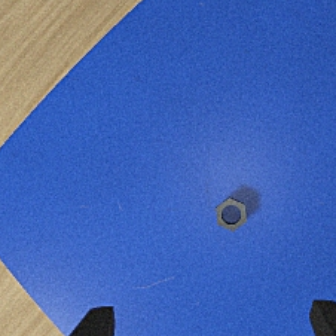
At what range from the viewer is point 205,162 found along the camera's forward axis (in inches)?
10.80

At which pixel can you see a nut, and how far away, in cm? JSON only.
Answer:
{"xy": [226, 223], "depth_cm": 26.1}

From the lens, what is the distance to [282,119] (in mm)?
266

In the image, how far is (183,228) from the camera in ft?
0.907

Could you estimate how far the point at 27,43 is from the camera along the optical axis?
300 mm

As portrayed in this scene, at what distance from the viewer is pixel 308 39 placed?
0.862 feet
